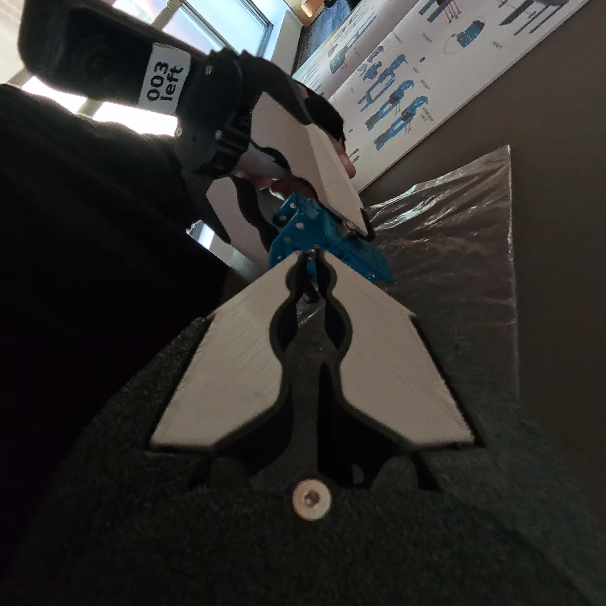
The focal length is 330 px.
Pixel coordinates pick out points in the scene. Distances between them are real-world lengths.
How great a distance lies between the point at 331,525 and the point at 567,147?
0.197 meters

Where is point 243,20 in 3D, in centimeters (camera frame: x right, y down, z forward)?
(-68.1, -329.5, 370.4)

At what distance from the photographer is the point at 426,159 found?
22.9 cm

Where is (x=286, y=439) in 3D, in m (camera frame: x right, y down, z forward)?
(-0.004, 0.031, 0.079)

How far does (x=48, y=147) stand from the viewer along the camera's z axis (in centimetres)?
30.6

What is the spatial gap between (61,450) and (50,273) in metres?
0.135

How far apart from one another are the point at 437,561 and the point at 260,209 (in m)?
0.189

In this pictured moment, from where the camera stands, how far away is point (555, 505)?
2.14 inches

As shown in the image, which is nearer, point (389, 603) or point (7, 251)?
point (389, 603)

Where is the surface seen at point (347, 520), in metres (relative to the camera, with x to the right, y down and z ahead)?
(0.007, 0.032, 0.051)

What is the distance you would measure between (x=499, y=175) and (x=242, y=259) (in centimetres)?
28.8

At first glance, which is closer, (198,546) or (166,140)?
(198,546)

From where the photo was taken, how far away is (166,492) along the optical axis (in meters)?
0.059

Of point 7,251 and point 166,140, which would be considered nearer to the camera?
point 7,251

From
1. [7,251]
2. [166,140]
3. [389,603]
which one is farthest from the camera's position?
[166,140]

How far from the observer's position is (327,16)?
11.388ft

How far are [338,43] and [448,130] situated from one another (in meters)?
0.358

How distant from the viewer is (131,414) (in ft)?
0.234

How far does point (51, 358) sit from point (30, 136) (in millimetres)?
202

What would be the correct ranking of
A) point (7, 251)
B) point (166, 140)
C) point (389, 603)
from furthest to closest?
point (166, 140)
point (7, 251)
point (389, 603)

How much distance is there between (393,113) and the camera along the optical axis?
11.17 inches

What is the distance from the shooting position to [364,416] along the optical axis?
2.72 inches

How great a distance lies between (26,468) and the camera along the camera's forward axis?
0.771 feet
